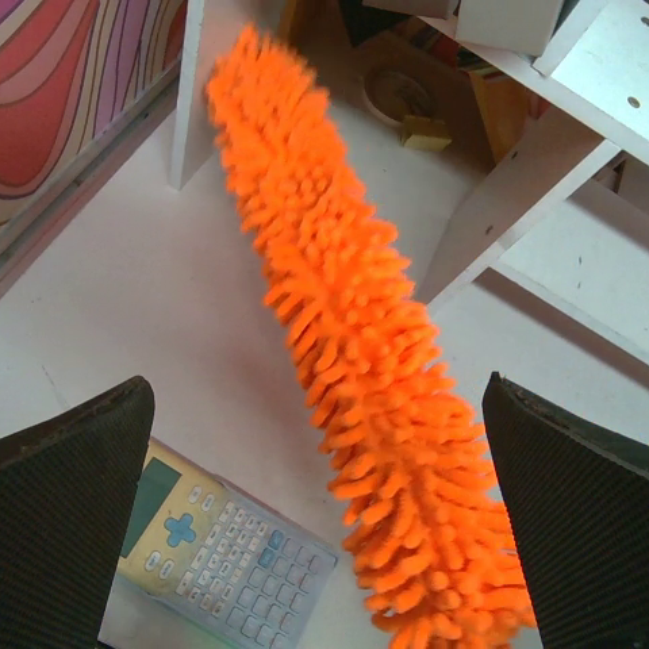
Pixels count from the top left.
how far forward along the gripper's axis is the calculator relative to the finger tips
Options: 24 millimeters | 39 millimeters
24 millimeters
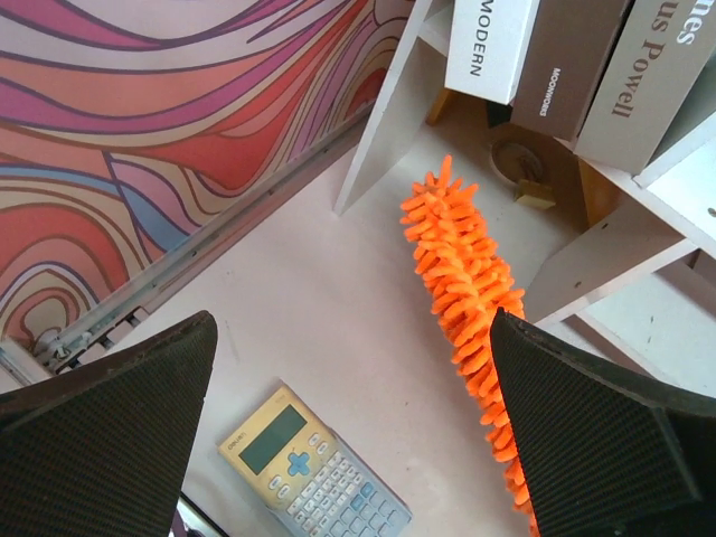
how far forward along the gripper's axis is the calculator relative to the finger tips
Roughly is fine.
18 millimeters.
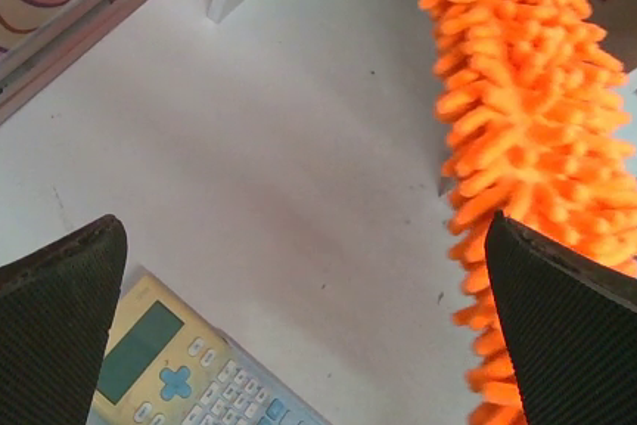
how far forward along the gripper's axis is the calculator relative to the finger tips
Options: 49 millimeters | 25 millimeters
25 millimeters
